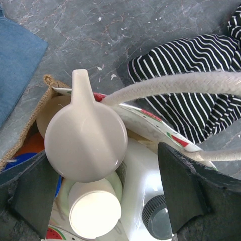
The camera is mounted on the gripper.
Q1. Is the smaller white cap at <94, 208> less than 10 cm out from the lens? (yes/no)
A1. no

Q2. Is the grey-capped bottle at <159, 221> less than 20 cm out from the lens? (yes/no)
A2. yes

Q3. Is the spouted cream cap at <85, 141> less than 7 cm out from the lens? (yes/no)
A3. no

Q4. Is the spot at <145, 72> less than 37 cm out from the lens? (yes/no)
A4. yes

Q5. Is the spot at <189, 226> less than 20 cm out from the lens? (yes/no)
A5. yes

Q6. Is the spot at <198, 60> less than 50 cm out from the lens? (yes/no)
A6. yes

